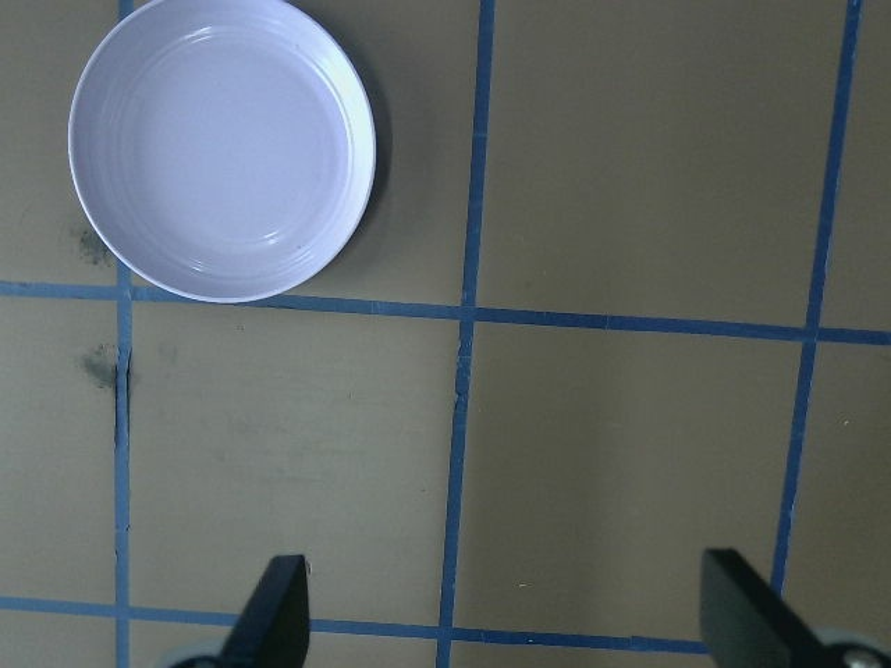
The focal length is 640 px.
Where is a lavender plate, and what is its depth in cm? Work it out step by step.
Location: (223, 146)
Endpoints: (68, 151), (375, 151)
Size in the image = 375 - 68 = 307 px
True size ≈ 19.9 cm
Distance from the camera = focal length * true size / size in the image = 640 * 19.9 / 307 = 41.5 cm
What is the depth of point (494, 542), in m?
0.469
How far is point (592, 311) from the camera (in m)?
0.449
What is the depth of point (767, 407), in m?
0.456
